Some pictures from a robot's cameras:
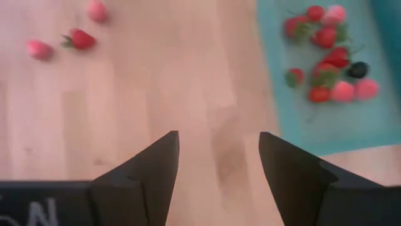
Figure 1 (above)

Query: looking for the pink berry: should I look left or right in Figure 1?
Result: Left
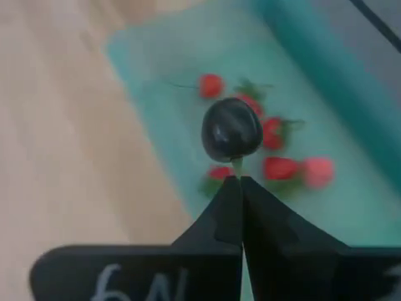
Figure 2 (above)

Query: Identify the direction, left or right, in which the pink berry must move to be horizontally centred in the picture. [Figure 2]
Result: Left
